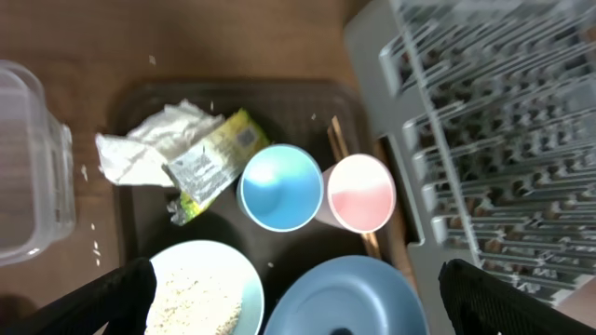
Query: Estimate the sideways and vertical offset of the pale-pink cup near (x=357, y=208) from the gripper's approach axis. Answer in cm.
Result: right by 6.2 cm; down by 11.3 cm
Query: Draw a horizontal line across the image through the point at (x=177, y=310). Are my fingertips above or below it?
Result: above
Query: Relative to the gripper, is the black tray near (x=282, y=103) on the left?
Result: yes
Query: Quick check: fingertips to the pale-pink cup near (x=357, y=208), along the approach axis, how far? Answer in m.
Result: about 0.206 m
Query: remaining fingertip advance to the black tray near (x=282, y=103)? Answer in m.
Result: about 0.301 m
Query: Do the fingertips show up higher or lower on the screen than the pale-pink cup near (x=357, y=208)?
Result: lower
